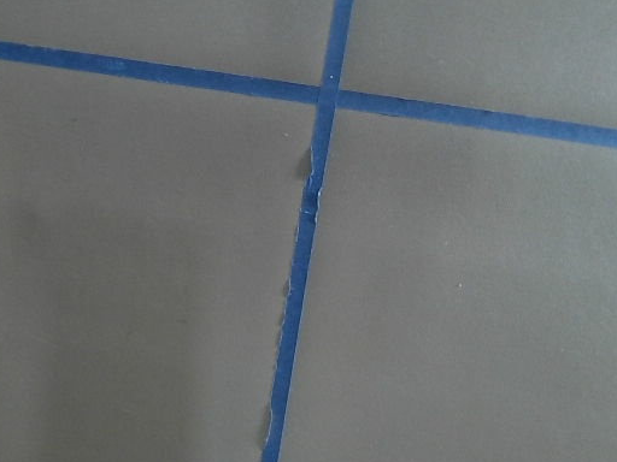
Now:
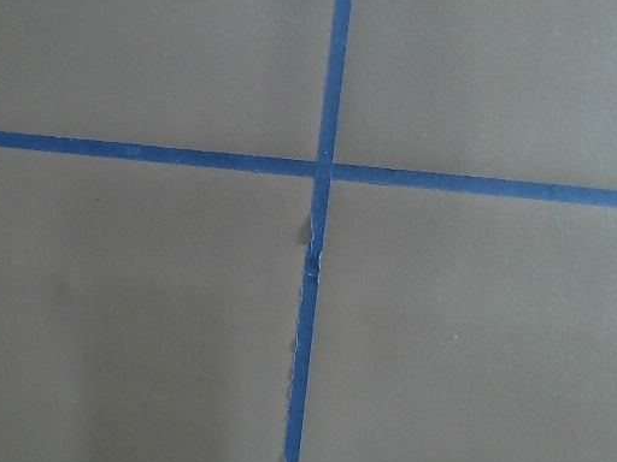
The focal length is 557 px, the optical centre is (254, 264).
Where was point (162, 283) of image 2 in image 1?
[144, 215]
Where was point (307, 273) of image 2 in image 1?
[304, 211]
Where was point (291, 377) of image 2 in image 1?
[281, 322]
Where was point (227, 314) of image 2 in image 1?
[214, 252]
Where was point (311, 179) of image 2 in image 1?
[314, 107]
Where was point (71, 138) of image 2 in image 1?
[46, 48]
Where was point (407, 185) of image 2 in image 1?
[419, 118]
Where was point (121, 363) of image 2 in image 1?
[96, 302]
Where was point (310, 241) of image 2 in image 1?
[309, 175]
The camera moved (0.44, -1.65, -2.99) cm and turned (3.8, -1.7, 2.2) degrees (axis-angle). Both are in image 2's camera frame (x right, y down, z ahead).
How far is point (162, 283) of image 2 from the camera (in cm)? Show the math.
Match in image 1: (144, 215)
Lens distortion: small
Corrected for the turn = (144, 215) rotated by (-3.8, 1.7, -2.2) degrees = (160, 256)
Shift in y = 256 - 283 = -27 px
Pixels from centre = 256 - 264 = -8 px
Depth = (focal length · move down - pixels from centre · move ahead) / shift = (557 · (-1.65) - (-8) · (-2.99)) / (-27) = (-919.05 - 23.92) / (-27) = -942.97 / (-27) = 34.9 cm
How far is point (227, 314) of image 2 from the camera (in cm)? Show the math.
Match in image 1: (214, 252)
Lens distortion: small
Corrected for the turn = (214, 252) rotated by (-3.8, 1.7, -2.2) degrees = (231, 290)
Shift in y = 290 - 314 = -24 px
Pixels from centre = 290 - 264 = 26 px
Depth = (focal length · move down - pixels from centre · move ahead) / shift = (557 · (-1.65) - 26 · (-2.99)) / (-24) = (-919.05 - (-77.74)) / (-24) = -841.31 / (-24) = 35.1 cm
